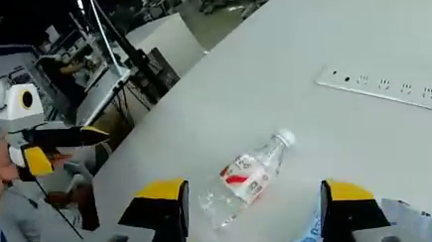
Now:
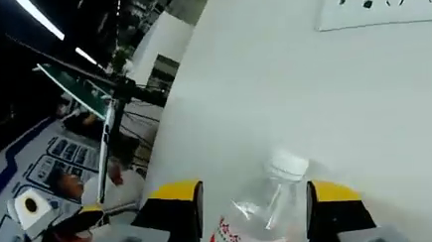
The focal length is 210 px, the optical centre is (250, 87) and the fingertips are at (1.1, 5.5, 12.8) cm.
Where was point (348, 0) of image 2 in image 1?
[337, 73]
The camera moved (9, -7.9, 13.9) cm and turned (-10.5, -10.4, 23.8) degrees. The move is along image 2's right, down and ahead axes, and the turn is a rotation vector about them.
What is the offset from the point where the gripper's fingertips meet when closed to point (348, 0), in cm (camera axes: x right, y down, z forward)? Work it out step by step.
In image 1: (337, 73)
Lens distortion: too large to triangulate
Estimated depth ≈ 19.6 cm
Right of the camera ≈ 10.6 cm
Down from the camera ≈ -9.5 cm
Offset = (right, down, depth) − fingertips = (10.6, -9.5, 19.6) − (1.1, 5.5, 12.8) = (9.5, -15.0, 6.8) cm
Between the fingers? no
